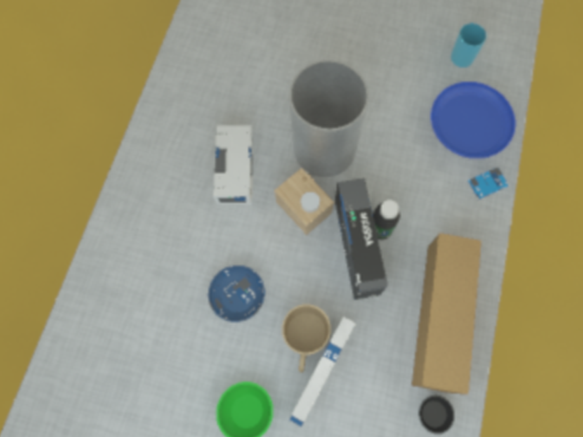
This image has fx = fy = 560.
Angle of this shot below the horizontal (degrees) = 74
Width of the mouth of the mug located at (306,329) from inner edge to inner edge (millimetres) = 77
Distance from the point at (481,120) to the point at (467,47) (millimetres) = 153
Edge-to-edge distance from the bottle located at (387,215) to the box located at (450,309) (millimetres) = 72
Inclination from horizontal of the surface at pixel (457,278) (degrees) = 0
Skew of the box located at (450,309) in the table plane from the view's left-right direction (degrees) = 79
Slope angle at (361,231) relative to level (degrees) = 0
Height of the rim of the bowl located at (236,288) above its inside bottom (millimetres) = 26
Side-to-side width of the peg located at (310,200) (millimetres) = 34
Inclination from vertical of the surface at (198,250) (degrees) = 90
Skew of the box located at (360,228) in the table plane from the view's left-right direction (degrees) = 81
